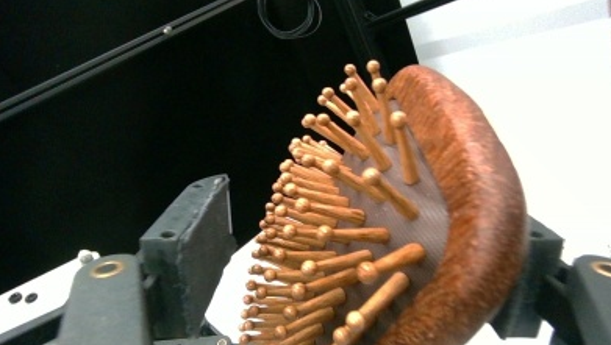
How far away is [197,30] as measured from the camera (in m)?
1.207

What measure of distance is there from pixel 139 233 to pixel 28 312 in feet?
3.848

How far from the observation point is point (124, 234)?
117.6 cm

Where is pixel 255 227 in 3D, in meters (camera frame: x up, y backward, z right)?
(-0.238, -1.468, -0.217)

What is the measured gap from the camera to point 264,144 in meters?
1.428

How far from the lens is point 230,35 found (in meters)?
1.294

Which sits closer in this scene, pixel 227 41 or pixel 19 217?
pixel 19 217

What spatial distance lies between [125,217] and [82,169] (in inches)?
8.38

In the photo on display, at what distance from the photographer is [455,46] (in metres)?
1.474

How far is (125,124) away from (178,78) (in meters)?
0.239

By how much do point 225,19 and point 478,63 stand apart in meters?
1.053

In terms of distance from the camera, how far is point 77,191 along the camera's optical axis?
1086 mm

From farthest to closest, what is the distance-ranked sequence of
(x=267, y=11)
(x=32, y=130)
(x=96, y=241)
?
(x=267, y=11) → (x=96, y=241) → (x=32, y=130)

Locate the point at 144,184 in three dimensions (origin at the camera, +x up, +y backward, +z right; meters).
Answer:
(-0.044, -1.184, -0.567)

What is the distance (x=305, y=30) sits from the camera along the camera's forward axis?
4.679ft

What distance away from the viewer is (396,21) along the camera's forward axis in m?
1.291

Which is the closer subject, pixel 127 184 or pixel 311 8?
pixel 127 184

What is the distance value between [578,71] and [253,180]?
49.80 inches

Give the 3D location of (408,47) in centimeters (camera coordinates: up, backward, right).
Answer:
(49.4, -134.9, 40.7)

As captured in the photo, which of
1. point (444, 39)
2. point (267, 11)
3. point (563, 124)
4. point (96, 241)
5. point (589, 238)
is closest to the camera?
point (589, 238)

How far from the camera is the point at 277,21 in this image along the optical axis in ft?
4.561

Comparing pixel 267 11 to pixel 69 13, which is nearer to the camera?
pixel 69 13

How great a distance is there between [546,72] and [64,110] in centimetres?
166.9
